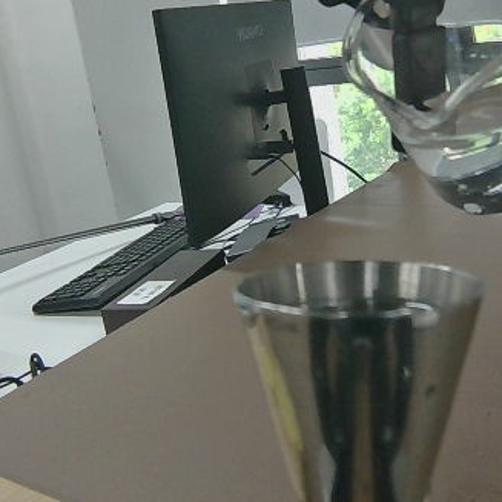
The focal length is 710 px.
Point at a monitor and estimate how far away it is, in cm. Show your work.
Position in the image: (232, 71)
Edges: (223, 5), (256, 205)
Apparent size = √((256 − 223)² + (205 − 5)²) = 203 px
Physical size ≈ 31.3 cm
Distance from the camera = focal length × physical size ÷ apparent size = 710 × 31.3 ÷ 203 = 109.5 cm
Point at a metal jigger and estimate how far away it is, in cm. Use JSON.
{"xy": [358, 343], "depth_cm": 11.1}
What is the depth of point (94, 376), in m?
0.695
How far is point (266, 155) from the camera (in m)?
1.193
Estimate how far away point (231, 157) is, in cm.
106.4
